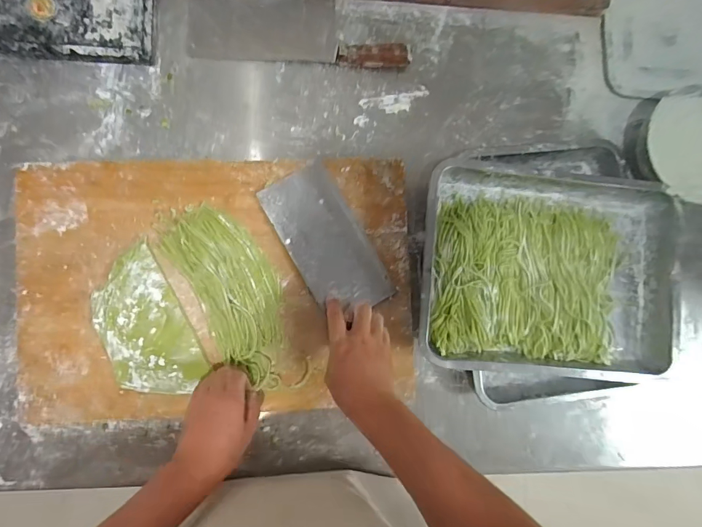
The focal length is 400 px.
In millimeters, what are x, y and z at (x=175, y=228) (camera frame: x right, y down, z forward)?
(-258, -51, 555)

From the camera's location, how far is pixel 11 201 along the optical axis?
21.19 inches

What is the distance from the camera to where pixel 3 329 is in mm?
528

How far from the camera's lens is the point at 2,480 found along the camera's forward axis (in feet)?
1.744

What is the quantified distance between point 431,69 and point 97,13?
1.766ft

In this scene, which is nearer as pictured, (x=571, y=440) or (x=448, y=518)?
(x=448, y=518)

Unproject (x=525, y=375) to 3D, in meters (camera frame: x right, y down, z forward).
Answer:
(0.275, 0.179, 0.672)

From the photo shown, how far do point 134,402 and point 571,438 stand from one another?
0.679 metres

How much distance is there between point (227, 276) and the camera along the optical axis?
564mm

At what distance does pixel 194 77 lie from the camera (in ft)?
1.992

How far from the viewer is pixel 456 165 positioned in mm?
585

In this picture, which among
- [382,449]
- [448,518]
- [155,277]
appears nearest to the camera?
[448,518]

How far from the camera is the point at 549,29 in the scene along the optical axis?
0.757m

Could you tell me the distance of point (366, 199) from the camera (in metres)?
0.624

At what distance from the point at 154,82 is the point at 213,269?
12.48 inches

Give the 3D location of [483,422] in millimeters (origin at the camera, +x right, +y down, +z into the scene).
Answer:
(204, 250, 652)

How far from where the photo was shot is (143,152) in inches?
23.02

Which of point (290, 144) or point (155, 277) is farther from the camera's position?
point (290, 144)

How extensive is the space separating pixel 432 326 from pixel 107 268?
0.470 metres

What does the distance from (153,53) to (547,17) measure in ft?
2.258

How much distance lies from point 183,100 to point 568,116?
0.665 meters

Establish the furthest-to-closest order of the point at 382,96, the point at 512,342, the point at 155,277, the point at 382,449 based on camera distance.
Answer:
the point at 382,96 → the point at 512,342 → the point at 155,277 → the point at 382,449

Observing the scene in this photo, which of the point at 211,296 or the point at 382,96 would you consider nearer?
the point at 211,296
